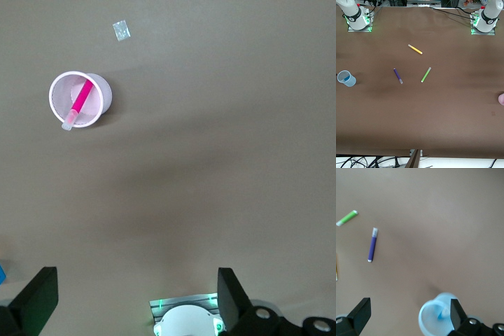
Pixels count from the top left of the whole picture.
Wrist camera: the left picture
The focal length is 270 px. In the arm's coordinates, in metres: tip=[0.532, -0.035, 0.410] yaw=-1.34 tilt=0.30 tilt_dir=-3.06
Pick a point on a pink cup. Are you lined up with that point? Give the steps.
Pink cup: pixel (80, 97)
Going straight down, the gripper lands at: (159, 124)
Gap right in the image ≈ -0.137 m
Gap up in the image ≈ 0.062 m
Image right, in the arm's axes = (cos(yaw), sin(yaw)) = (cos(-1.34), sin(-1.34)) = (0.229, -0.973)
Image up, in the arm's axes = (-sin(yaw), cos(yaw)) = (0.973, 0.229)
Move = gap right · image right + gap up · image up = -0.137 · (0.229, -0.973) + 0.062 · (0.973, 0.229) = (0.029, 0.147) m
New position = tip + move = (0.532, -0.035) + (0.029, 0.147) = (0.561, 0.112) m
Distance to move = √(0.029² + 0.147²) = 0.150 m
Lined up (within 0.02 m)? 0.150 ≥ 0.02, so no
